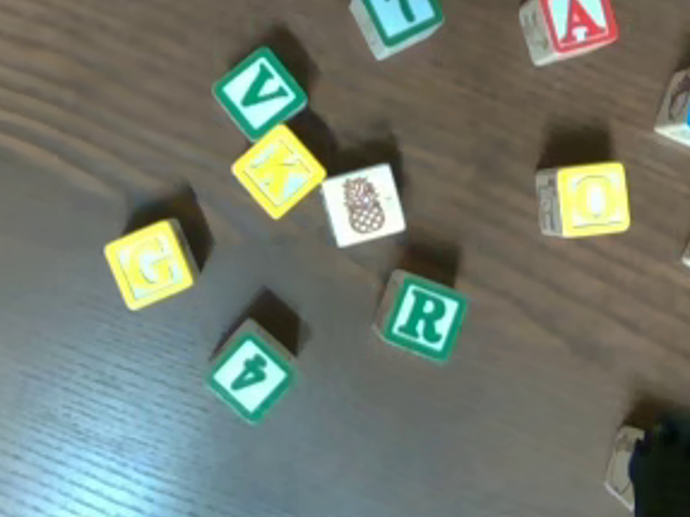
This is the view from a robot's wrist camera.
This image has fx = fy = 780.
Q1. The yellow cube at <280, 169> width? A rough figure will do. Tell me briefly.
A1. Around 3 cm, I'd say.

